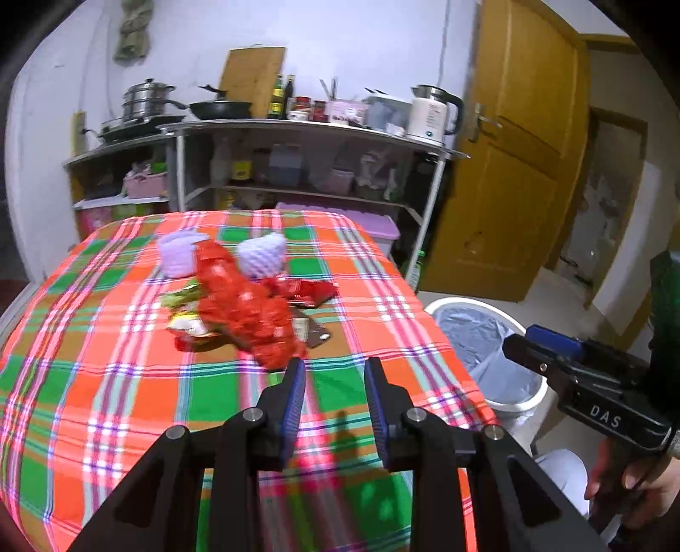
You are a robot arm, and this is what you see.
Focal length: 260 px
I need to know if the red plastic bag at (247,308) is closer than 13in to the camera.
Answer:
Yes
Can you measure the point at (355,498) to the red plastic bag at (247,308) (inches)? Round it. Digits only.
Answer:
6
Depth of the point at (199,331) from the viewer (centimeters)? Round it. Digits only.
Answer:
21
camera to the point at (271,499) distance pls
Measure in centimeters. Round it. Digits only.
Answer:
13
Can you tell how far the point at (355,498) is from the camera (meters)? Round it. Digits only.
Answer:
0.14
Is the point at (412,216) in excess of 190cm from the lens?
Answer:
No
